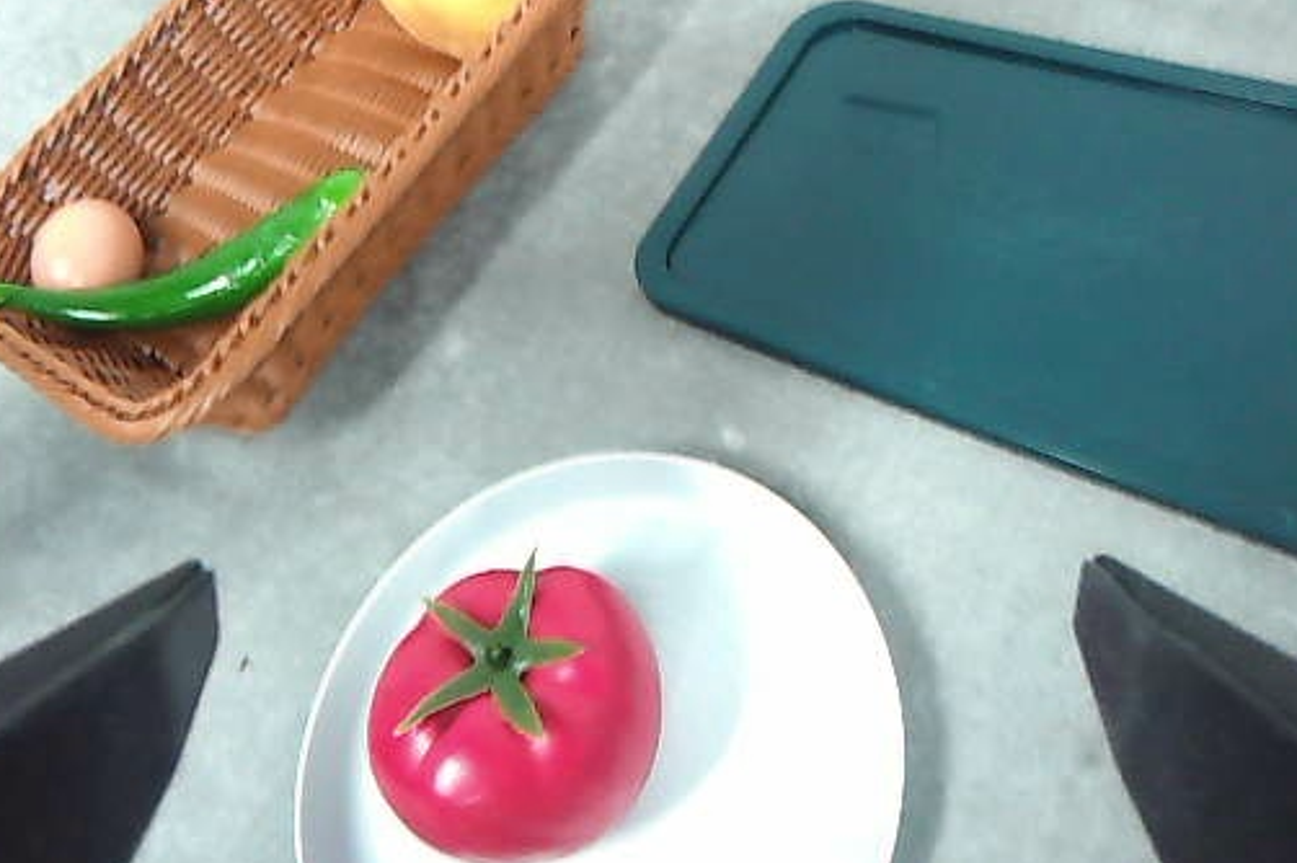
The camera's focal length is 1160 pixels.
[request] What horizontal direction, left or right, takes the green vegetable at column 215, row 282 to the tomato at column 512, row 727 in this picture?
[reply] right
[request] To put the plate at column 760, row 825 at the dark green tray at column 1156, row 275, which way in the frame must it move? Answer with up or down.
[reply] up
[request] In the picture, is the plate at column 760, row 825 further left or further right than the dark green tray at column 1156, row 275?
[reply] left
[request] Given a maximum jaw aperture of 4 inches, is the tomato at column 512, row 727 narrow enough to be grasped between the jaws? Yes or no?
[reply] Yes.
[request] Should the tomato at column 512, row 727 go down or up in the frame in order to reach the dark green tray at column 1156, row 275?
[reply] up
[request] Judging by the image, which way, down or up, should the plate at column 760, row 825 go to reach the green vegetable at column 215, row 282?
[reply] up
